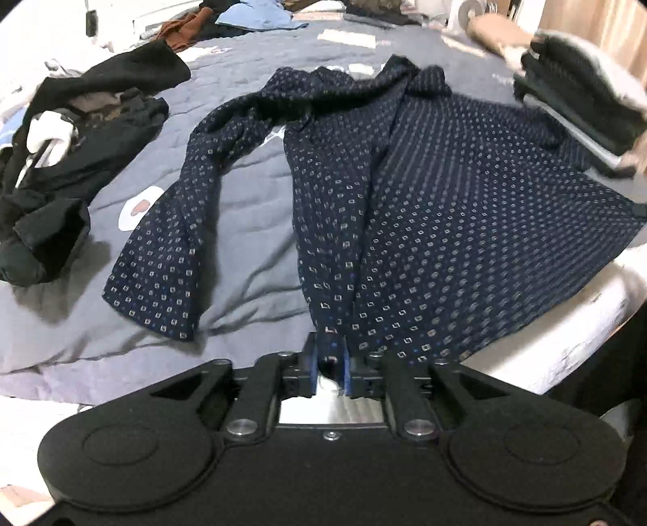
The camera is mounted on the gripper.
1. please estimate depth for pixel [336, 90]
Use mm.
about 394 mm
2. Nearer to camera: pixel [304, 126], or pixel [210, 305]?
pixel [210, 305]
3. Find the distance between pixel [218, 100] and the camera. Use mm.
about 459 mm
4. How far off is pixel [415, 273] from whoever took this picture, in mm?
about 264 mm
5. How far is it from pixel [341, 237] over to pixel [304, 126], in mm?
about 212 mm
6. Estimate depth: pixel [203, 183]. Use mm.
about 282 mm
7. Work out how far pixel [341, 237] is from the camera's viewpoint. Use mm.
about 266 mm
